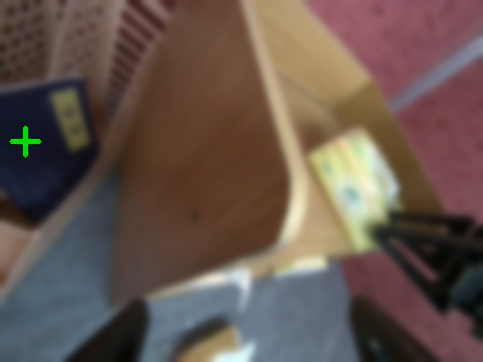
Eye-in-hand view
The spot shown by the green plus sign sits 26.7 cm from the camera.
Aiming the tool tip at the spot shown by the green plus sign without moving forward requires 28.2 cm left and 1.6 cm up.
